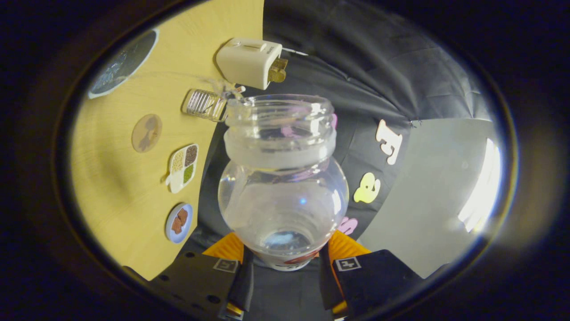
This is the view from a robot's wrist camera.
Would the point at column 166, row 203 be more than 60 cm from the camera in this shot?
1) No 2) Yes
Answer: 1) No
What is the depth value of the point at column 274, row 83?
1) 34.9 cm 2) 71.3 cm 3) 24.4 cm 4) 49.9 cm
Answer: 2) 71.3 cm
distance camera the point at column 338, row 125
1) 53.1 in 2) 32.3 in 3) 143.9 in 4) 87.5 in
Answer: 2) 32.3 in
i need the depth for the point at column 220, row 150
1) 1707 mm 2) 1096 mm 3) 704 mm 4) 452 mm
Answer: 3) 704 mm
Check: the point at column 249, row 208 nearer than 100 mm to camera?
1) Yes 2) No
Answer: 1) Yes
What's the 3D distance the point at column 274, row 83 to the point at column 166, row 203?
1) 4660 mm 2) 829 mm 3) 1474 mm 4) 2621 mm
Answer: 2) 829 mm
